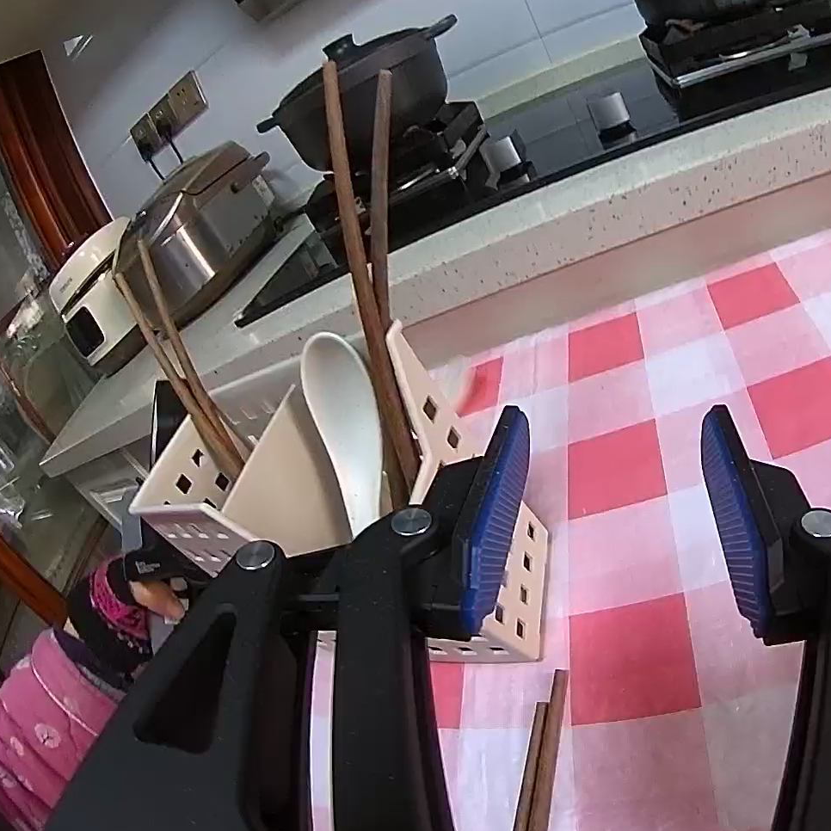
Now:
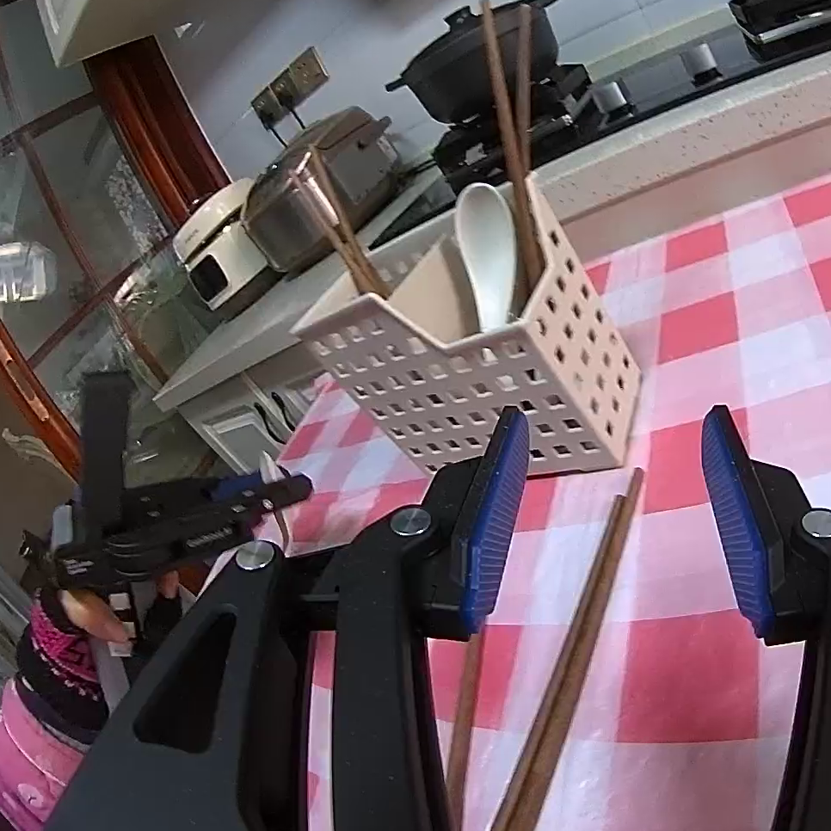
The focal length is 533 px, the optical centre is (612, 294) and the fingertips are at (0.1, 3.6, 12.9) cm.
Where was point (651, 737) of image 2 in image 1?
out of view
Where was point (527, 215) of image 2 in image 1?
[391, 389]
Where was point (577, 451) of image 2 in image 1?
[483, 652]
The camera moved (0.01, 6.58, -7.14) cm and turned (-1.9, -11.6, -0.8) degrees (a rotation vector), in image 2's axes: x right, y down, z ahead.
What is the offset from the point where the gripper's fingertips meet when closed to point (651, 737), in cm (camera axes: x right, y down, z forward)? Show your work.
In image 1: out of view, so can't triangulate
Depth ≈ 14.7 cm
Right of the camera ≈ 1.4 cm
Down from the camera ≈ 16.5 cm
Offset = (right, down, depth) - fingertips = (1.4, 16.5, 14.7) - (0.1, 3.6, 12.9) = (1.3, 12.9, 1.8) cm
Between the fingers? no
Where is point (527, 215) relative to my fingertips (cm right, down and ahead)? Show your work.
In image 1: (391, 389)
Lens distortion: large, but it has little effect on this depth
With the camera's turn undone = (391, 389) rotated by (1.9, 11.6, 0.8) degrees = (509, 364)
Disparity in y = 364 - 215 = 149 px
Pixels from centre = 364 - 294 = 70 px
Depth = (focal length × move down - pixels from centre × move ahead) / disparity = (533 × 6.58 - 70 × (-7.14)) / 149 = (3507.14 - (-499.8)) / 149 = 4006.94 / 149 = 26.9 cm
Right of the camera = (x - centre x) × depth / focal length = (527 - 612) × 26.9 / 533 = -4.3 cm
Down from the camera = (y - centre y) × depth / focal length = (215 - 294) × 26.9 / 533 = -4.0 cm
Offset = (right, down, depth) - fingertips = (-4.3, -4.0, 26.9) - (0.1, 3.6, 12.9) = (-4.4, -7.6, 14.0) cm
Between the fingers? no
